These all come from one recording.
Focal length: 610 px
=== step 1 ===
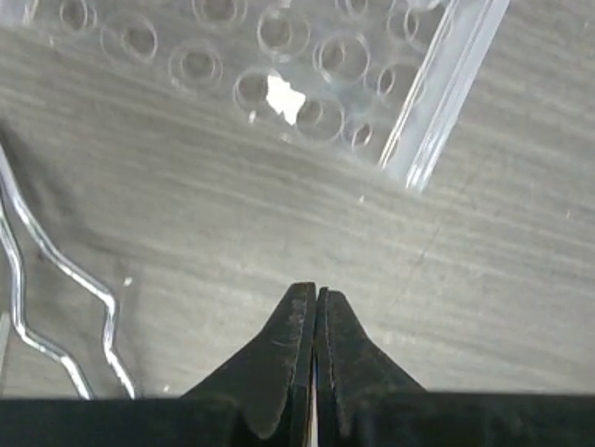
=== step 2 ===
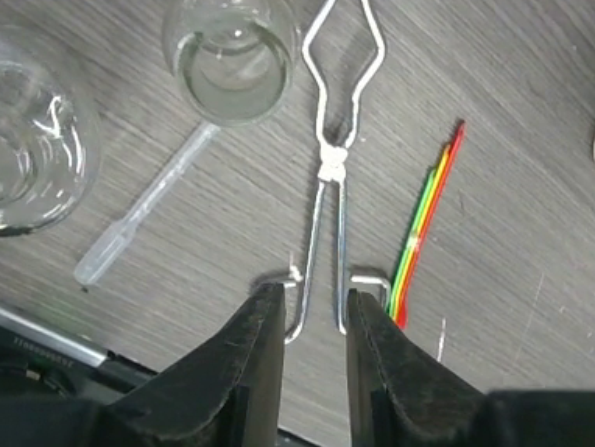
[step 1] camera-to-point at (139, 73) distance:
200mm
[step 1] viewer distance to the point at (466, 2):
207mm
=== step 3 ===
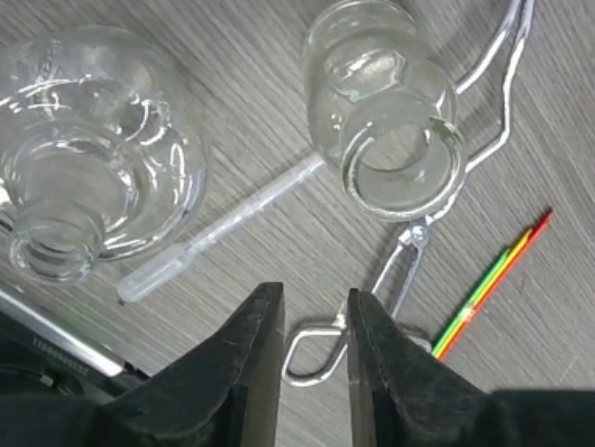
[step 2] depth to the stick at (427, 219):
305mm
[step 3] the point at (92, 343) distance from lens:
307mm
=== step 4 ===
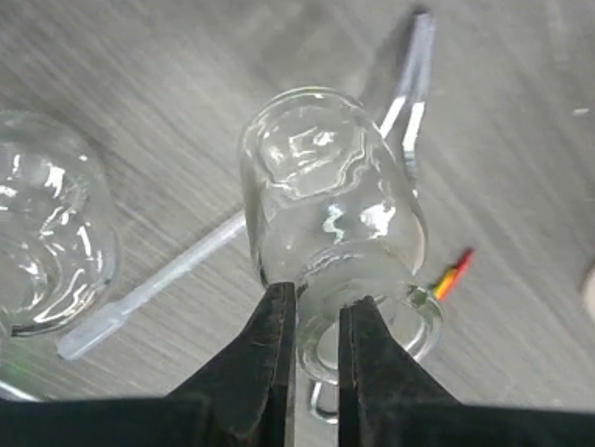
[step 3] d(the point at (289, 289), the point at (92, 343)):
103mm
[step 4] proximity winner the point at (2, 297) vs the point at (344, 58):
The point at (2, 297)
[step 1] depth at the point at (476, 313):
243mm
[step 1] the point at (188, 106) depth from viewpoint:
205mm
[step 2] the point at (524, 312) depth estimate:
357mm
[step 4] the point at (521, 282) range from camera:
304mm
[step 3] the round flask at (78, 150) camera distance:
172mm
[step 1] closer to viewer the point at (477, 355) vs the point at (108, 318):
The point at (108, 318)
